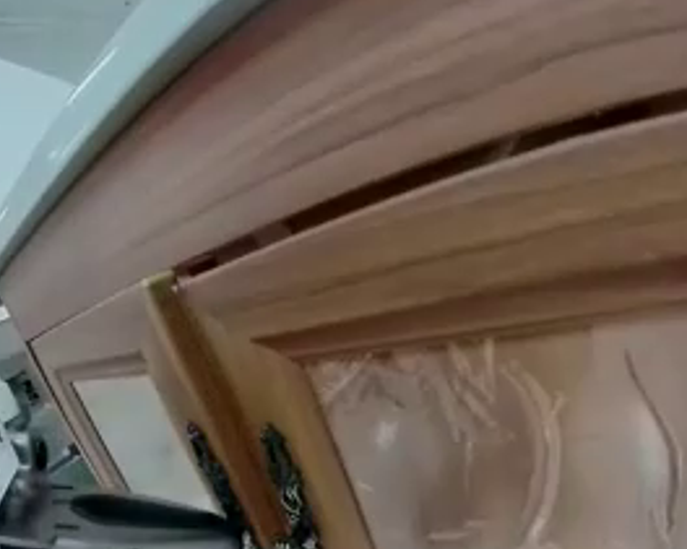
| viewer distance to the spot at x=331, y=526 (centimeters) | 19 |
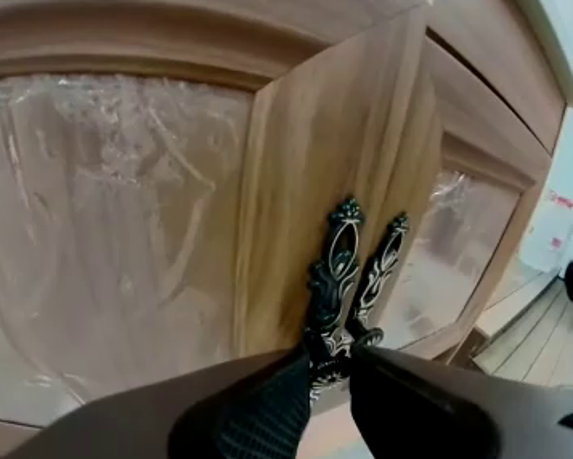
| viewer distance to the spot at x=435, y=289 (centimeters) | 19 |
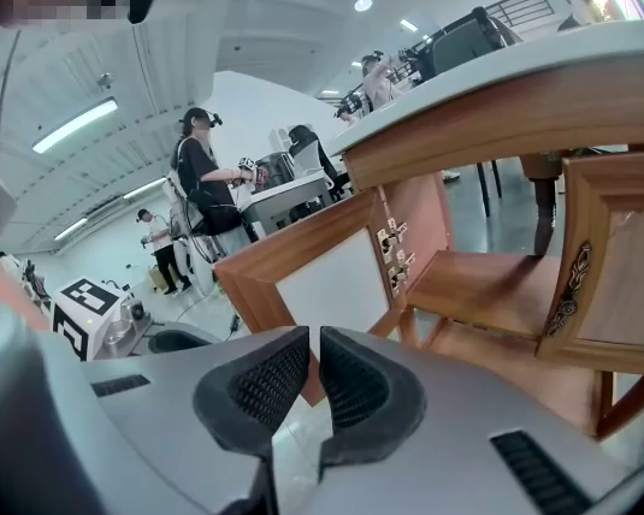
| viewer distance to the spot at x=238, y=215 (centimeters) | 106 |
